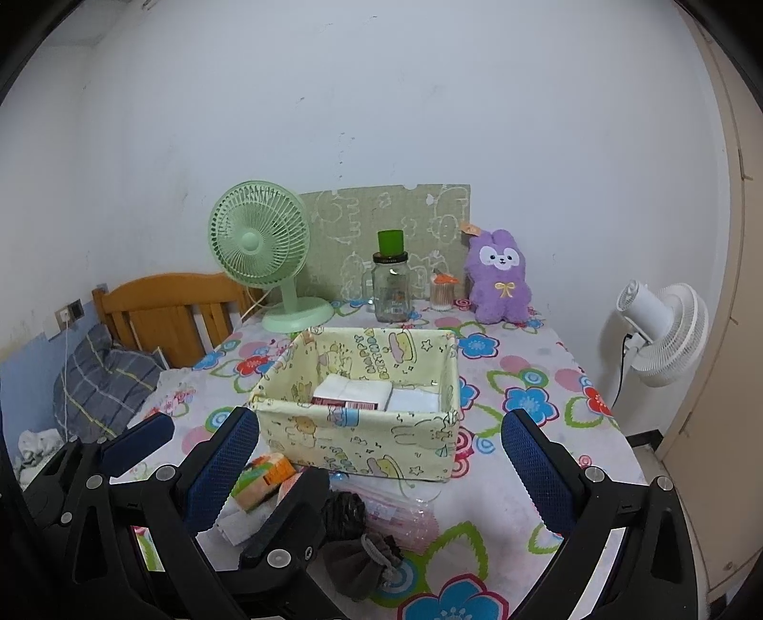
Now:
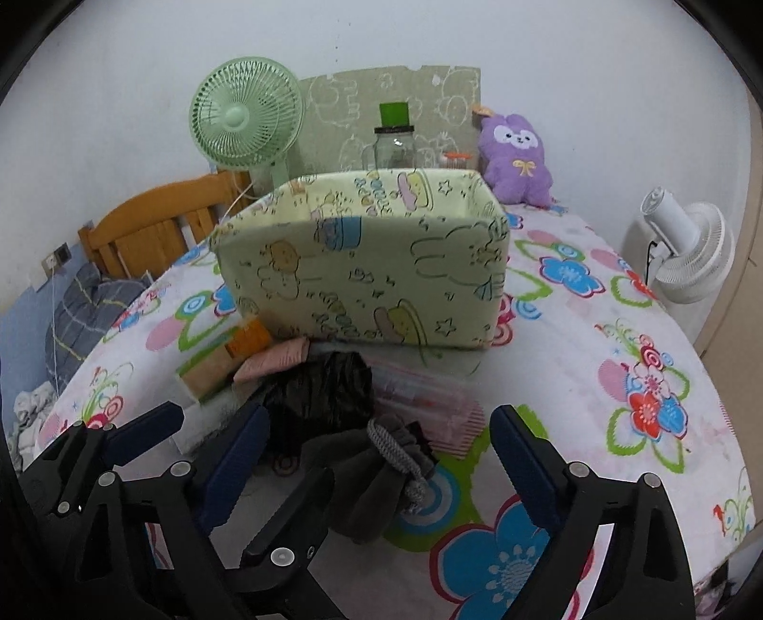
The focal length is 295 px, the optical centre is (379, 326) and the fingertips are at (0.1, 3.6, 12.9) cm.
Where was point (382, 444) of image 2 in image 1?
[369, 549]
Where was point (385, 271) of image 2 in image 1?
[374, 440]
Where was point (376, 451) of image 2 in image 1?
[365, 553]
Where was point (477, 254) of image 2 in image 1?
[436, 434]
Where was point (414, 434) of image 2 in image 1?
[388, 544]
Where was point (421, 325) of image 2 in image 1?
[399, 468]
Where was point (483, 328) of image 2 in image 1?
[442, 471]
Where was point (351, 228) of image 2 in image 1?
[352, 417]
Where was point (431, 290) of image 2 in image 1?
[405, 451]
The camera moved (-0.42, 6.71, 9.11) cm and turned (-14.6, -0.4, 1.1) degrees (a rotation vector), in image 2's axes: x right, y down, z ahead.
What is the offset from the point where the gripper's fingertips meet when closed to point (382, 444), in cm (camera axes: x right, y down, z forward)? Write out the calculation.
In image 1: (369, 549)
Lens distortion: too large to triangulate
Depth ≈ 11.6 cm
Right of the camera ≈ 0.1 cm
Down from the camera ≈ 4.9 cm
Offset = (right, down, depth) - fingertips = (0.1, 4.9, 11.6) - (0.1, 3.6, 12.9) = (0.0, 1.3, -1.3) cm
Between the fingers? yes
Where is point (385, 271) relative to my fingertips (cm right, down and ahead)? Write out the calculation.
In image 1: (374, 440)
Lens distortion: too large to triangulate
Depth ≈ 17.1 cm
Right of the camera = (x - centre x) * depth / focal length = (385 - 379) * 17.1 / 295 = 0.3 cm
Down from the camera = (y - centre y) * depth / focal length = (271 - 326) * 17.1 / 295 = -3.2 cm
Offset = (right, down, depth) - fingertips = (0.3, -3.2, 17.1) - (0.1, 3.6, 12.9) = (0.2, -6.8, 4.2) cm
Between the fingers? no
